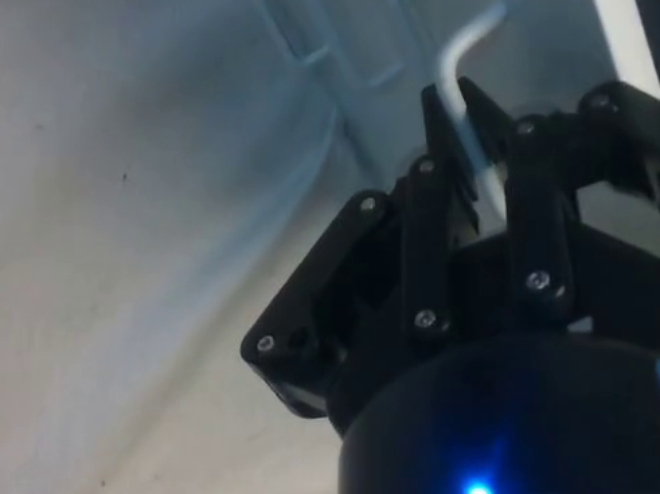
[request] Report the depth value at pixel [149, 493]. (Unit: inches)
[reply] 22.9 inches.
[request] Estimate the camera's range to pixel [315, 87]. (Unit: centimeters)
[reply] 53.2 centimeters.
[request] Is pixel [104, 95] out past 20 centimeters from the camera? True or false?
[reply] True.
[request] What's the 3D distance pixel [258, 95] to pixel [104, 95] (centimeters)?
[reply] 9.4 centimeters.
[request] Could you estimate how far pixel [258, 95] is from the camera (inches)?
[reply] 20.3 inches.
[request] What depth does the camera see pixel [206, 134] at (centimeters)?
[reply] 50.8 centimeters.
